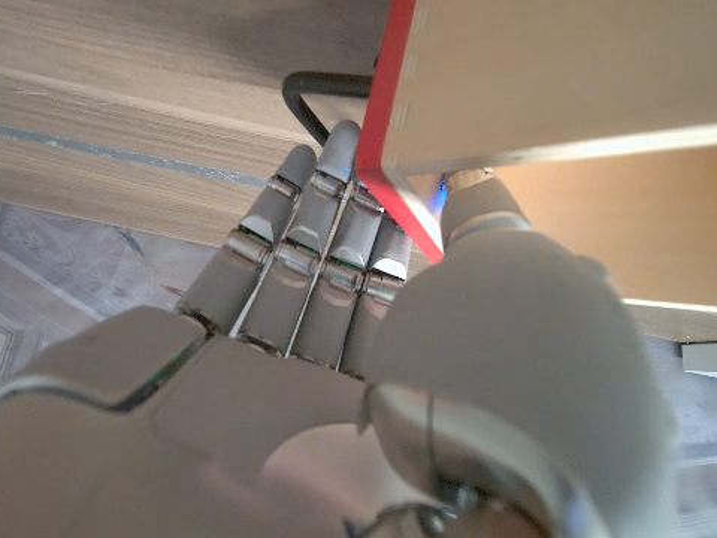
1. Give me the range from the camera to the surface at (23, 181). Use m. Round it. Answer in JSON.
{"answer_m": 0.40}
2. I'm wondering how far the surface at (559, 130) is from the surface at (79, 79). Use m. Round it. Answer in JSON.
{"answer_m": 0.29}
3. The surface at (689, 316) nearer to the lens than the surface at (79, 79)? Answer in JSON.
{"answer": false}
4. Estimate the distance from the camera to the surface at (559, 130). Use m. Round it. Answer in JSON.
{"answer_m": 0.07}
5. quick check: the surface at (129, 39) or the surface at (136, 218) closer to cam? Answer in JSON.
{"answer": "surface at (129, 39)"}
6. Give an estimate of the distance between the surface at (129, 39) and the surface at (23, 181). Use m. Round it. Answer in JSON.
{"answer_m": 0.38}
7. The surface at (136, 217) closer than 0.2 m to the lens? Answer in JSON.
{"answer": false}
